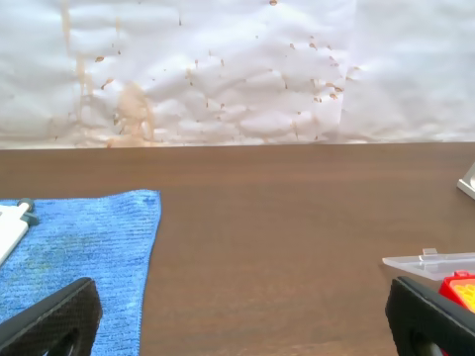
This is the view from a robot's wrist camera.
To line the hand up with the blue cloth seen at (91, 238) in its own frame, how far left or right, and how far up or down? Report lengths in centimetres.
Left: 17.9 cm, then down: 15.0 cm
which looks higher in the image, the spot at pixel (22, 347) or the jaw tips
The jaw tips
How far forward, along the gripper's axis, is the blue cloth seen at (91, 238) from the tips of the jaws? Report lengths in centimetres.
21.5 cm
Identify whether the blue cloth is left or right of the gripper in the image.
Left
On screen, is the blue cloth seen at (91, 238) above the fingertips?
Yes
